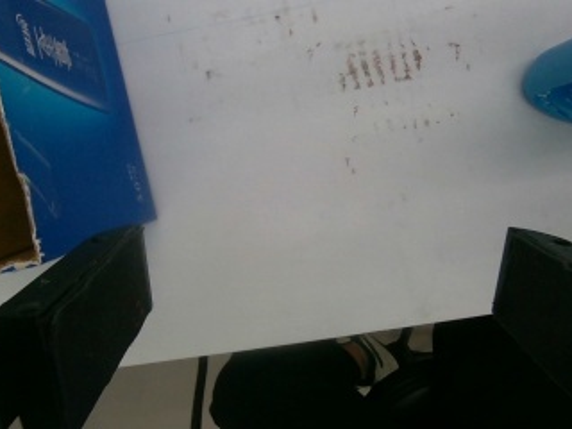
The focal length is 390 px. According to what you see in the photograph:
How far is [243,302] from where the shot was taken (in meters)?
0.368

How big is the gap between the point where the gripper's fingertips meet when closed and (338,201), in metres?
0.243

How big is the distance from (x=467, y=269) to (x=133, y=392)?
1.096 metres

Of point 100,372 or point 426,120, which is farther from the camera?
point 426,120

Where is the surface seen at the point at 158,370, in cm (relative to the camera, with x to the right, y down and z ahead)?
(-37.2, 45.5, 111.9)

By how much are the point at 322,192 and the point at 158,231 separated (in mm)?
157

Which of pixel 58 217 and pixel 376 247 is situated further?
pixel 376 247

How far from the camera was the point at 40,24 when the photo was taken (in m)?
0.230

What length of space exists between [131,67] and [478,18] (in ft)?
0.990

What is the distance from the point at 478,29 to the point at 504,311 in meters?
0.317

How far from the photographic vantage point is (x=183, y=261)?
1.193ft

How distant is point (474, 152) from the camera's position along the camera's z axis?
1.129 ft

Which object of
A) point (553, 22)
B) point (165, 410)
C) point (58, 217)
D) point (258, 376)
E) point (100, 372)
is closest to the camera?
point (100, 372)

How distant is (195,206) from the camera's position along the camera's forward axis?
1.168ft

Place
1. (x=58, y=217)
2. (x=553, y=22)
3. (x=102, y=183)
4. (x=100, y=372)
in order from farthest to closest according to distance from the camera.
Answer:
(x=553, y=22)
(x=102, y=183)
(x=58, y=217)
(x=100, y=372)

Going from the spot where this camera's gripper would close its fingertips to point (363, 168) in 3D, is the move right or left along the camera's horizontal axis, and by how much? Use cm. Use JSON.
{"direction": "right", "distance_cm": 6.1}

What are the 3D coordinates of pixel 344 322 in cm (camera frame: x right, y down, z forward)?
(5.5, 10.3, 36.9)

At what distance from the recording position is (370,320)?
368 millimetres

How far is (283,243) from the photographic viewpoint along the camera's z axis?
1.179ft

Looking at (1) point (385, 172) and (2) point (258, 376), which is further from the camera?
(2) point (258, 376)

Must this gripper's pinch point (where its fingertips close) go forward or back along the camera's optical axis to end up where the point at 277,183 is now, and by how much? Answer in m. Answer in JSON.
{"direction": "forward", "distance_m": 0.238}

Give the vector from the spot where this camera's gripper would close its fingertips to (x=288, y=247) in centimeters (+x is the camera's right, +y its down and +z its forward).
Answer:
(-0.6, 2.3, 24.6)

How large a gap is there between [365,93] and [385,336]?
2.480 ft

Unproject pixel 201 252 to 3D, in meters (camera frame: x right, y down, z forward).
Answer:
(-0.079, 0.036, 0.362)

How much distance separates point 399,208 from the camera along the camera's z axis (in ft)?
1.156

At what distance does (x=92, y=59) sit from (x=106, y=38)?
4.5cm

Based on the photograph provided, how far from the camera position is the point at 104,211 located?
0.266m
